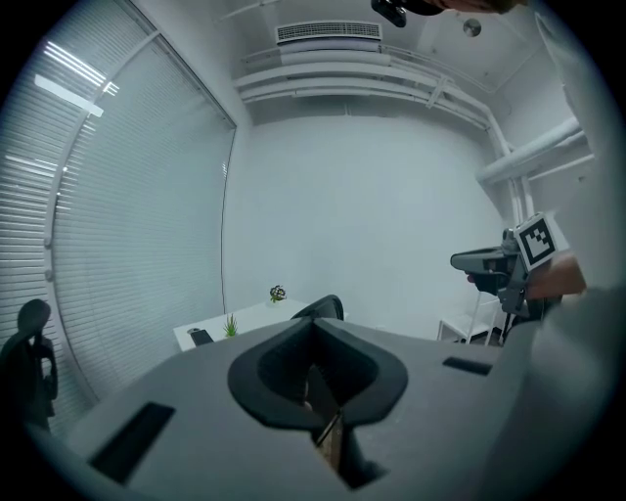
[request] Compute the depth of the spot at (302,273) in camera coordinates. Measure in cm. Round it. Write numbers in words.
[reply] one hundred thirty-six centimetres
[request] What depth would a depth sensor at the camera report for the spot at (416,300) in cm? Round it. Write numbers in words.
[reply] one hundred twenty-three centimetres
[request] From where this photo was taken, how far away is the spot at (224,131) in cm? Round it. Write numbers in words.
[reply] one hundred one centimetres
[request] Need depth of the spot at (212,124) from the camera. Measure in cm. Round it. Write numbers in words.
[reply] eighty-six centimetres
